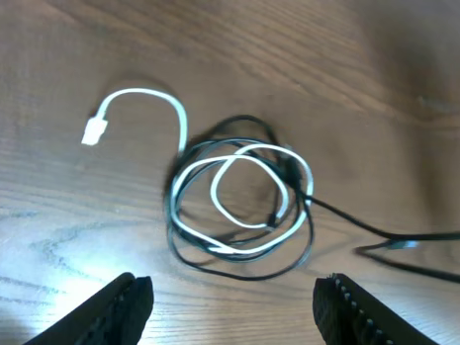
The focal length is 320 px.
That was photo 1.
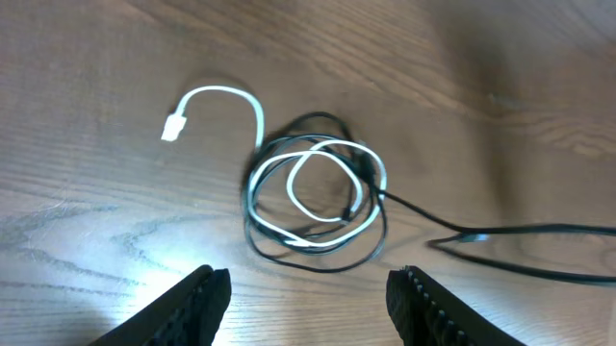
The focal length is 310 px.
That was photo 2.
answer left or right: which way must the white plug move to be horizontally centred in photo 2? right
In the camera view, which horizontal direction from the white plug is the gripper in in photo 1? right
